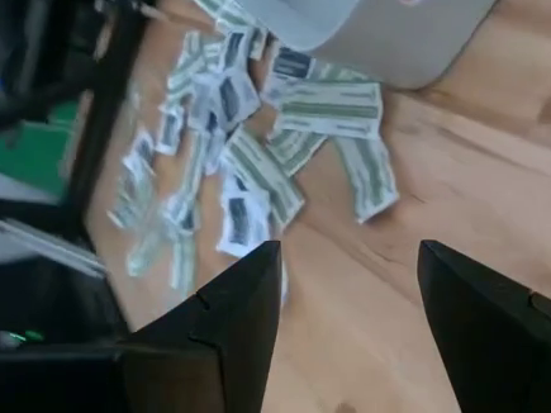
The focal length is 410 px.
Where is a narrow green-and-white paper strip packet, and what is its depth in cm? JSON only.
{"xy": [364, 152], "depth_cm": 23.8}
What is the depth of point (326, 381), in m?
0.237
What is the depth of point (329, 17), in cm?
27.4
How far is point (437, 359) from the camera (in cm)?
19.2
